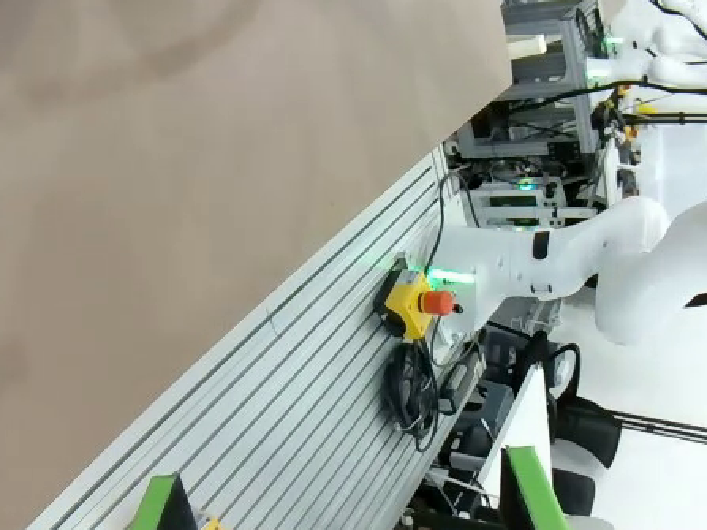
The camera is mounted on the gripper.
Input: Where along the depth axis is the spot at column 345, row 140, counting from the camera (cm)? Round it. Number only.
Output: 54
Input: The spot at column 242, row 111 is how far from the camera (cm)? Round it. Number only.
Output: 42
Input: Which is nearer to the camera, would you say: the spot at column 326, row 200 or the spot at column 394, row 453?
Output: spot at column 326, row 200
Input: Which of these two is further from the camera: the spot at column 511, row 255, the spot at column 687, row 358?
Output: spot at column 687, row 358
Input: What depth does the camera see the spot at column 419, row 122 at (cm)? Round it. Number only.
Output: 67
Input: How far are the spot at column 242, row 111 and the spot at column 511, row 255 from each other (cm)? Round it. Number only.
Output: 59
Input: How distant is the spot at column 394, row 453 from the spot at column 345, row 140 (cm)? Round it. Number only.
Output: 58
